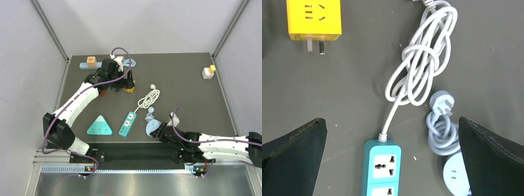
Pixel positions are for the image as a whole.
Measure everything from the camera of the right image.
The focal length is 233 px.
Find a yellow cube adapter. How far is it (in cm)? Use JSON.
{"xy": [313, 9], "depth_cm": 26.2}
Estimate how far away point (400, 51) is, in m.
0.36
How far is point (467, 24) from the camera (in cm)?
40.2
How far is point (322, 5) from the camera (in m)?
0.27
